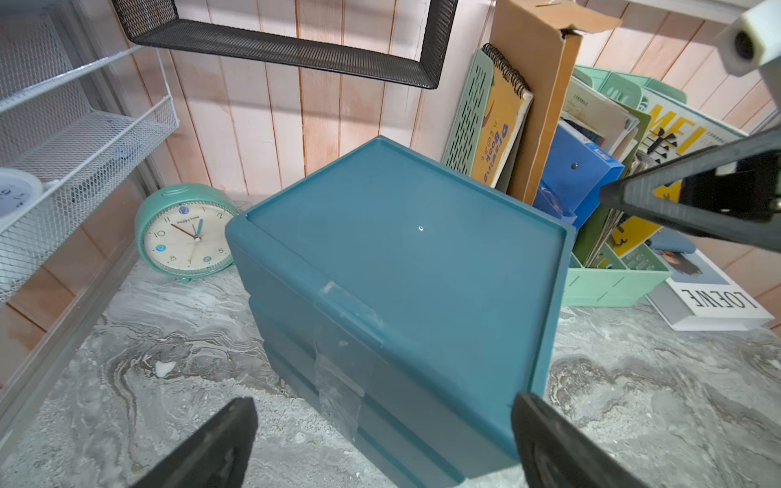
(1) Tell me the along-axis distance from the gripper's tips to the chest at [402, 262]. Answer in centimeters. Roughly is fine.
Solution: I'd say 9 cm.
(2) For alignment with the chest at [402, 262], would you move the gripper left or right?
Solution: Right!
